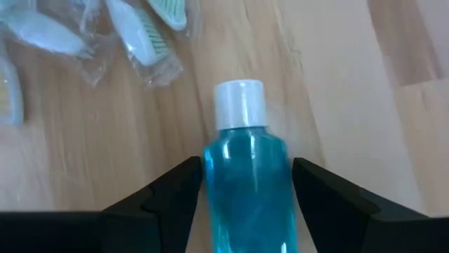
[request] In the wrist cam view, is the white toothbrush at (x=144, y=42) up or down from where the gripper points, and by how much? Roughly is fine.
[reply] 6 centimetres up relative to the gripper axis.
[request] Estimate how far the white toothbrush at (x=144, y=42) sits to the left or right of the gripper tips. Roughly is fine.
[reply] 4 centimetres to the left to line up with the white toothbrush at (x=144, y=42).
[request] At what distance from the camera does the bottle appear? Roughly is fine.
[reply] The camera is 9 centimetres from the bottle.
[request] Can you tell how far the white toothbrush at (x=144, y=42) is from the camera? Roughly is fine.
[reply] It's roughly 9 centimetres from the lens.
